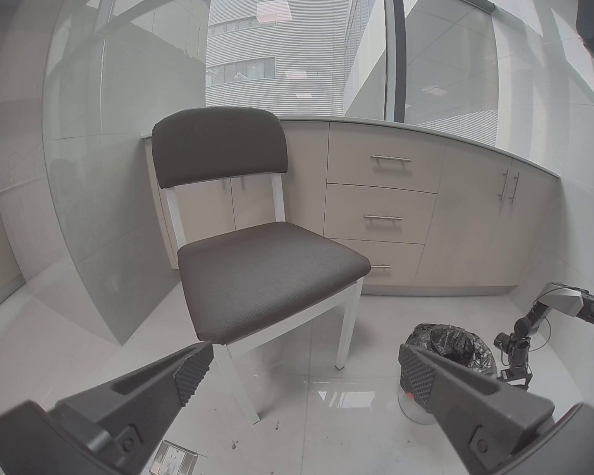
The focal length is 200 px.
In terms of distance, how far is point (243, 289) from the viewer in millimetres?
329

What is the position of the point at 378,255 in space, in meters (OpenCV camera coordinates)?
(0.353, 0.078, 0.830)

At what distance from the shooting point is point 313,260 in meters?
0.424

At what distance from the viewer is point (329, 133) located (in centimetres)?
65.5

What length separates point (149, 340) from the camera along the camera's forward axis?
66.3 centimetres

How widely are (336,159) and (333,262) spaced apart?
439mm

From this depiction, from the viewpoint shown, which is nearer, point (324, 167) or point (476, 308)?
point (324, 167)

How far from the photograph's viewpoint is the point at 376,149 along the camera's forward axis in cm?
65.6

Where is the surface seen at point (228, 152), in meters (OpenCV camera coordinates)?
(-0.189, -0.236, 0.521)

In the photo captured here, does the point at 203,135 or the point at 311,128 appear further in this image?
the point at 311,128

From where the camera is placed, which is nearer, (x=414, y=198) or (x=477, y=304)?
(x=414, y=198)

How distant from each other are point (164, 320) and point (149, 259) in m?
0.292

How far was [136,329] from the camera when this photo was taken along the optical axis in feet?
2.286

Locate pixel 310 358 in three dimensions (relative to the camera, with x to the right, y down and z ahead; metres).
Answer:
(0.048, 0.440, 0.655)

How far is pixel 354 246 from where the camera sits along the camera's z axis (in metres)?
0.830

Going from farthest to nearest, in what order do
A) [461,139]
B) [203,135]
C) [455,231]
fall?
[455,231], [461,139], [203,135]

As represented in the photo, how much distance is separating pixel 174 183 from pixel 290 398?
709mm

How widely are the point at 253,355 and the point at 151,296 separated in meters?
0.584

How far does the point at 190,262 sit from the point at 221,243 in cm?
10.9

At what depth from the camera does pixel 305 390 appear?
1.776 ft

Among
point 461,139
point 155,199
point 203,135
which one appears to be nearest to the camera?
point 203,135

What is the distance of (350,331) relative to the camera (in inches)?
20.86

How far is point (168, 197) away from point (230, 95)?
993mm
